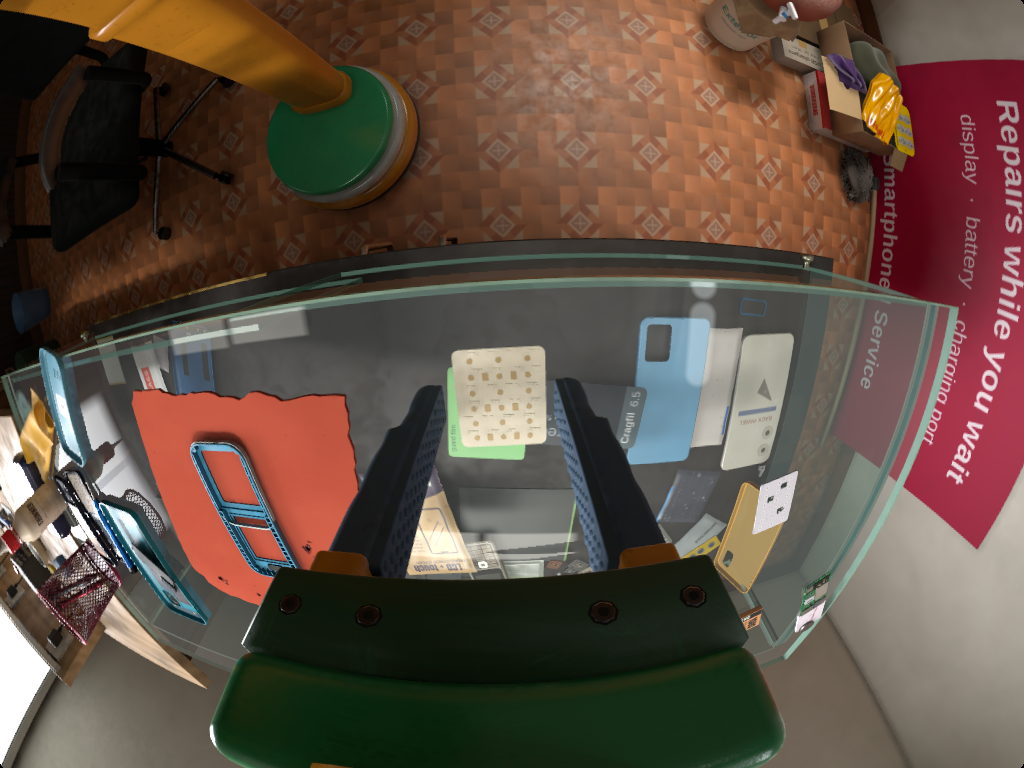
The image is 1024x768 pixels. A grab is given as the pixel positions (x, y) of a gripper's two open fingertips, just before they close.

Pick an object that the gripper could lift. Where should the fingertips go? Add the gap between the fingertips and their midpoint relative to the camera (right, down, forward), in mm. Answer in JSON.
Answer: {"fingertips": [[441, 376], [560, 372]], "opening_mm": 61, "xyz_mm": [-6, -5, 194]}

